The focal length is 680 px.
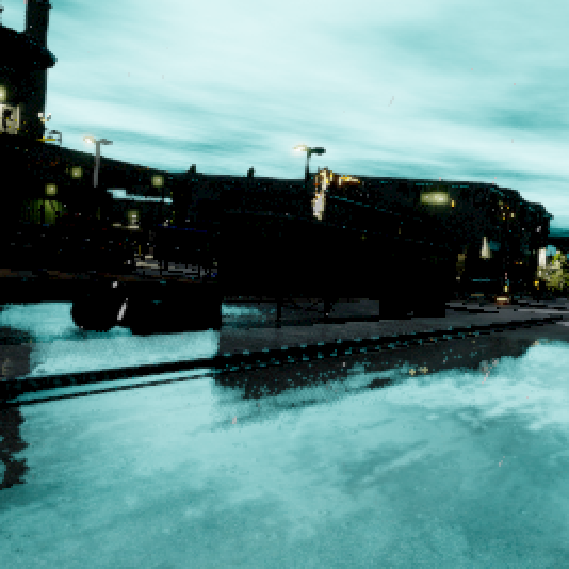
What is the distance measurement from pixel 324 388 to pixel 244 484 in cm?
583

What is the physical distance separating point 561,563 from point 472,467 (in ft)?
9.21

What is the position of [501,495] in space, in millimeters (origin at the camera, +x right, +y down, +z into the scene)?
(2509, 2482, 7407)

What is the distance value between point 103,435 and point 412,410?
203 inches

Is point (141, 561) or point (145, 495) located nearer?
point (141, 561)

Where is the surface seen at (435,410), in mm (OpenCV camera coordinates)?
(2749, 2333, 11845)

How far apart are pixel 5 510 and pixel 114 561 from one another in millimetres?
1496

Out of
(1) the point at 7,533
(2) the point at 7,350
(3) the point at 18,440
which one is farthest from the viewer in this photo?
(2) the point at 7,350

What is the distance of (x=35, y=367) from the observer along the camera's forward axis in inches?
471

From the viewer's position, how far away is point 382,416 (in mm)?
11095

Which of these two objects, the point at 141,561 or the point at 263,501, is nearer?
the point at 141,561

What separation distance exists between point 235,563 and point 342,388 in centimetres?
787

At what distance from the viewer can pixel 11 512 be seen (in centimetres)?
654

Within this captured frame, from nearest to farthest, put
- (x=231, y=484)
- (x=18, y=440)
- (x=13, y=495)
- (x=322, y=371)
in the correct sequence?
(x=13, y=495) → (x=231, y=484) → (x=18, y=440) → (x=322, y=371)

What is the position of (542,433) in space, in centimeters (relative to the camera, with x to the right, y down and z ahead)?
(425, 253, 1051)

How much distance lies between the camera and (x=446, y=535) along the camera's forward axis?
6205 mm

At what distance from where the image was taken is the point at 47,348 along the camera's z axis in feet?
45.9

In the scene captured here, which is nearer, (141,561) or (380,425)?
(141,561)

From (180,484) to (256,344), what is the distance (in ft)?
31.1

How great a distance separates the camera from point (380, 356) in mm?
18227

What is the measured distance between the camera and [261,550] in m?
5.82

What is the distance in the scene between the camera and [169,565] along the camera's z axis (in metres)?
5.52

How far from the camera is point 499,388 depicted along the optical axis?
14.5 m
